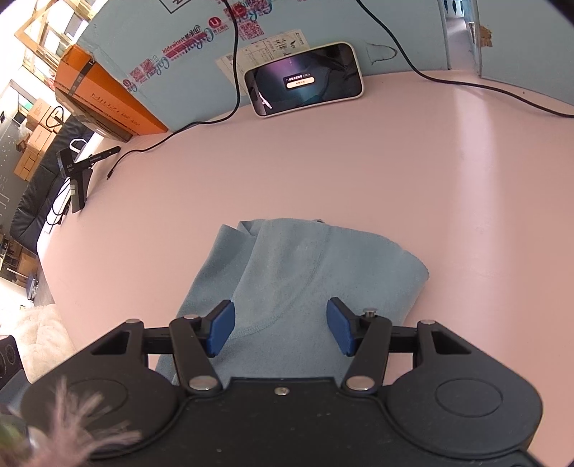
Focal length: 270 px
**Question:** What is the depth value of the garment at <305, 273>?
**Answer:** 0.19 meters

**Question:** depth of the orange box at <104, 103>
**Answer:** 0.42 meters

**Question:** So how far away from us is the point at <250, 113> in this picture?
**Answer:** 0.36 meters

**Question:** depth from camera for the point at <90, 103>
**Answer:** 0.44 meters

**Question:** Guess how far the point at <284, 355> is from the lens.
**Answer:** 0.14 meters

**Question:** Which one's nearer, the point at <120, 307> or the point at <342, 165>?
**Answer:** the point at <342, 165>

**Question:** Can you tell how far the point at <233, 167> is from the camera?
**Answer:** 0.32 meters

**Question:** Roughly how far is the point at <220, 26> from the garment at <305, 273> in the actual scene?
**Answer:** 0.31 meters

